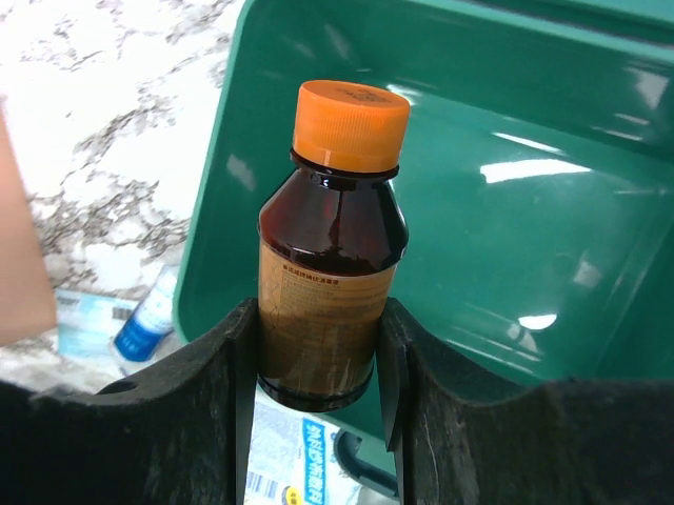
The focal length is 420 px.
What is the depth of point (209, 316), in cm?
19.1
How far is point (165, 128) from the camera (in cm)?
30.5
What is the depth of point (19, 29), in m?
0.328
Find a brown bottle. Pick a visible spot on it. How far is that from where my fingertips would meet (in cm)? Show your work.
Where the fingertips would meet: at (319, 305), depth ~ 14.9 cm
Brown bottle: at (333, 230), depth ~ 10.3 cm
Ahead = object depth - fingertip depth = 10.3 - 14.9 = -4.6 cm
Right of the fingertips ~ 0.5 cm
Down from the fingertips ~ -2.4 cm
Distance = sqrt(ahead**2 + right**2 + down**2) = sqrt((-4.6)**2 + 0.5**2 + (-2.4)**2) = 5.2 cm
